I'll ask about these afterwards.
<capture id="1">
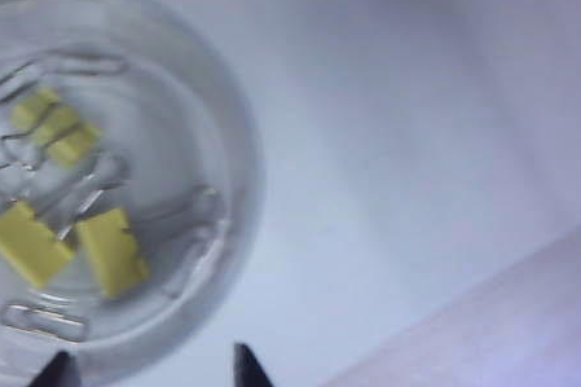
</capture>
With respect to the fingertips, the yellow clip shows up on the left side of the frame.
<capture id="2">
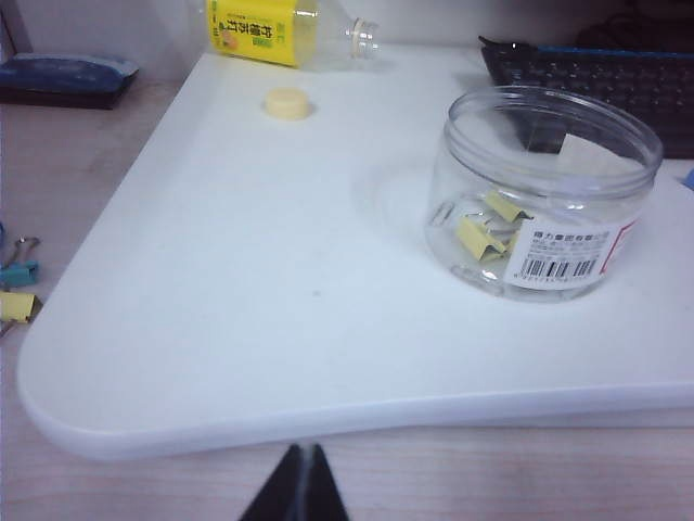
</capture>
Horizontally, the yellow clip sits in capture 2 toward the right.
